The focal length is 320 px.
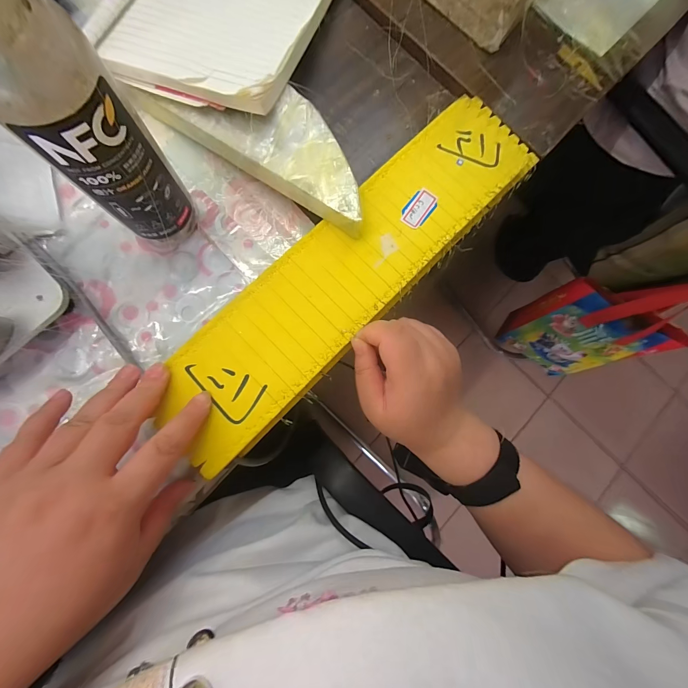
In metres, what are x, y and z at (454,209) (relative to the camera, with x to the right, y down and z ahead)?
(0.088, -0.107, 0.250)

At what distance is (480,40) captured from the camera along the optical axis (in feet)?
0.916

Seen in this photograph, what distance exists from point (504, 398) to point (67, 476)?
98.7 centimetres

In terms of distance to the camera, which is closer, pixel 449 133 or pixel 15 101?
pixel 15 101

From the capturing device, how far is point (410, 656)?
4.33 inches

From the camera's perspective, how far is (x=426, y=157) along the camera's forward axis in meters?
0.253

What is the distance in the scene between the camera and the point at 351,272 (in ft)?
0.777

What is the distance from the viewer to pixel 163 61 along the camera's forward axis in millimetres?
226

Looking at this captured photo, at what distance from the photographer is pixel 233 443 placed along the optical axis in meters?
0.215

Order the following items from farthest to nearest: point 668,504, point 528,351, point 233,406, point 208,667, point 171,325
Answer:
point 668,504 > point 528,351 > point 171,325 > point 233,406 > point 208,667

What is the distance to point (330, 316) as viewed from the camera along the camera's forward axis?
0.762 ft

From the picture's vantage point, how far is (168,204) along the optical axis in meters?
0.210

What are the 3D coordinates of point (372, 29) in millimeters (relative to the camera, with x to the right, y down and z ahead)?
(26, -287, 289)

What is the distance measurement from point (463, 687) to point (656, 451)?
162.1cm

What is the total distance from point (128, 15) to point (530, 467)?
1.539 feet

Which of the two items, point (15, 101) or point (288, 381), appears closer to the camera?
point (15, 101)

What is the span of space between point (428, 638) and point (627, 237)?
2.094 feet

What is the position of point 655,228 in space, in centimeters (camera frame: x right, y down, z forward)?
(45.6, -16.8, 46.3)

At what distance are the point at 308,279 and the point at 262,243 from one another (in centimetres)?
5.8

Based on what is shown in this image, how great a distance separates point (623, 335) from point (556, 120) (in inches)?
19.02

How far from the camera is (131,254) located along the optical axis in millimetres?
248

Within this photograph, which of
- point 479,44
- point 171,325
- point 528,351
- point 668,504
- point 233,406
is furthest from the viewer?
point 668,504

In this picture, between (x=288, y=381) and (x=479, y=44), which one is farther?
(x=479, y=44)
